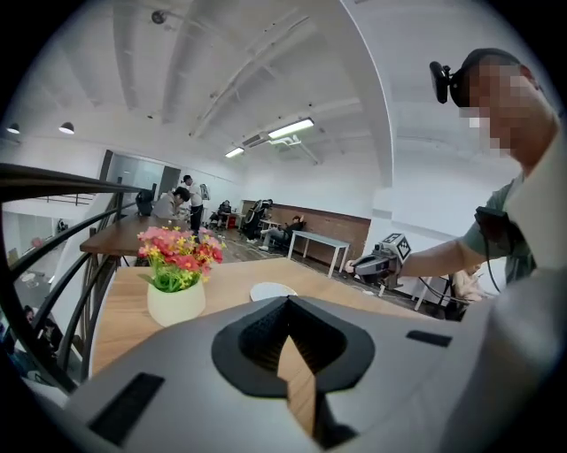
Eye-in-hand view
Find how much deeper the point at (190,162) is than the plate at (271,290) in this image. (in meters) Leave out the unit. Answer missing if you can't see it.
3.98
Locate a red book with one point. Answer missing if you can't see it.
missing
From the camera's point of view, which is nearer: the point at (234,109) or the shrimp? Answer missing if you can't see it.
missing
